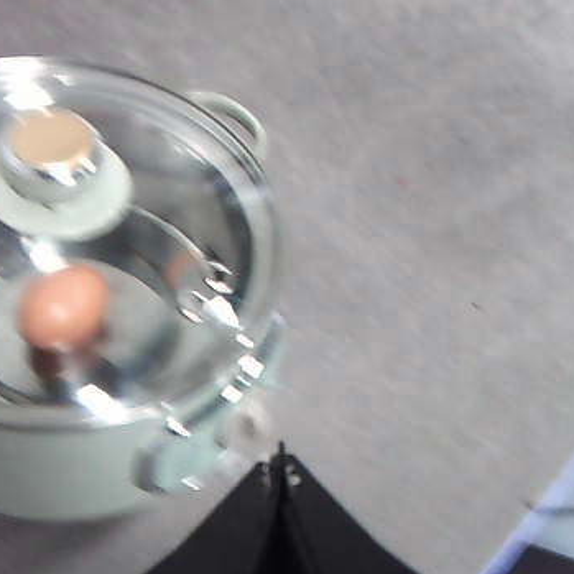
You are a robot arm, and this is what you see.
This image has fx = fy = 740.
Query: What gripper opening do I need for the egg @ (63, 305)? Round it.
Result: about 5 centimetres
